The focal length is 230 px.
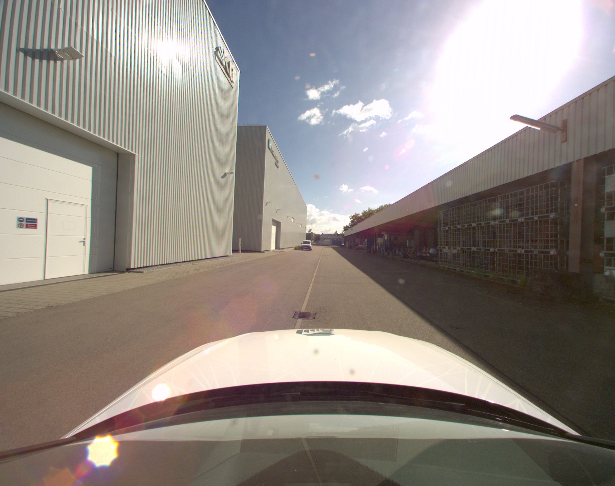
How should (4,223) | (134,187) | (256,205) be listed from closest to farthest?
(4,223)
(134,187)
(256,205)

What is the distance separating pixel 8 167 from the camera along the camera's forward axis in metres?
5.84

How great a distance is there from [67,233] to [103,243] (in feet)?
4.02

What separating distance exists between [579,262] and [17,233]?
1505 cm

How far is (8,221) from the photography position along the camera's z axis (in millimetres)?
5866

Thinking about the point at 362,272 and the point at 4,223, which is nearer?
the point at 4,223

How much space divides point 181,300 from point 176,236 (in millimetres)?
6855

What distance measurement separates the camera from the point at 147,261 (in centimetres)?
954

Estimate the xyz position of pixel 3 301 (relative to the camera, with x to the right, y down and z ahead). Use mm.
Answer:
(-6087, 1152, 4737)

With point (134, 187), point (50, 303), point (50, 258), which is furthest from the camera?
point (134, 187)

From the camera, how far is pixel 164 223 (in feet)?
34.4

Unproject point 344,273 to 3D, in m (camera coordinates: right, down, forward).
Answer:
(1.83, 1.51, 11.35)

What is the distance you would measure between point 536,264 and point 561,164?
344 centimetres

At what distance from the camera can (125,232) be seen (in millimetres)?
8776

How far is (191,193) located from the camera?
12.4m

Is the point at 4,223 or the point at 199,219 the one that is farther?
the point at 199,219

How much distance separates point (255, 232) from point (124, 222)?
17.9 m

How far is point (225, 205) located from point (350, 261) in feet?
34.1

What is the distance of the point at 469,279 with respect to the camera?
379 inches

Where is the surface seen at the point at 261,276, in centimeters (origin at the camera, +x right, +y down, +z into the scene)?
(-193, 139, 970)

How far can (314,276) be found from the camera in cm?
1063

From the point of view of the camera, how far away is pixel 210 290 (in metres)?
6.79

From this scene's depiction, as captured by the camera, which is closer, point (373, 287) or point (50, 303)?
point (50, 303)
